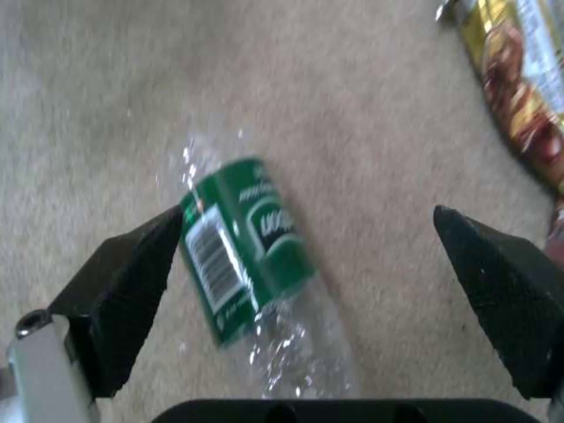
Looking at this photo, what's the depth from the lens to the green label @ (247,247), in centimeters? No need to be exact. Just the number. 15
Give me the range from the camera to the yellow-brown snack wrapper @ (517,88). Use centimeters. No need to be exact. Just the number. 18
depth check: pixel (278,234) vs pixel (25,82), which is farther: pixel (25,82)
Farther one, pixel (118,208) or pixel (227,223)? pixel (118,208)
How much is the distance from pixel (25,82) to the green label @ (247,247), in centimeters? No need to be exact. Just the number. 23
